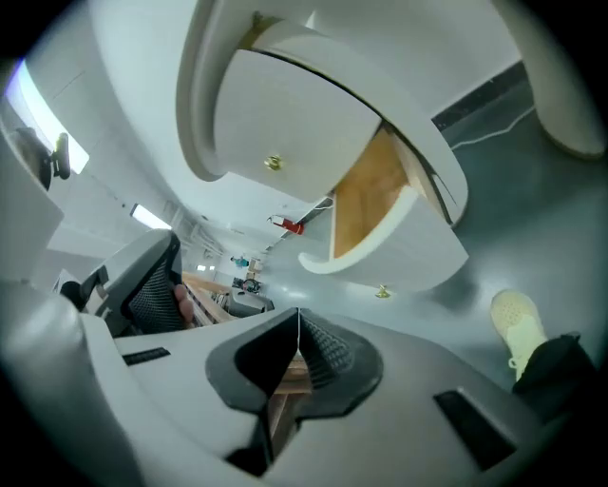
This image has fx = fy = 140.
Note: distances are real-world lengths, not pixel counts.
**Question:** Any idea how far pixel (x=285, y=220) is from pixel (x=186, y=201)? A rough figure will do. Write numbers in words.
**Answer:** two hundred six centimetres

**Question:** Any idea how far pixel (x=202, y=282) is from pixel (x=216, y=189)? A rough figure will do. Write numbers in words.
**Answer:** one hundred fifty-four centimetres

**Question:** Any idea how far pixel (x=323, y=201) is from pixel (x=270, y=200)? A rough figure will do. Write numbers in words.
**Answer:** sixty-three centimetres

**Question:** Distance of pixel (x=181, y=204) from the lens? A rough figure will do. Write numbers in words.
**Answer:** two hundred forty-nine centimetres

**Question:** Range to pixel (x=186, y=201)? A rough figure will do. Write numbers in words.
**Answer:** two hundred twenty-one centimetres

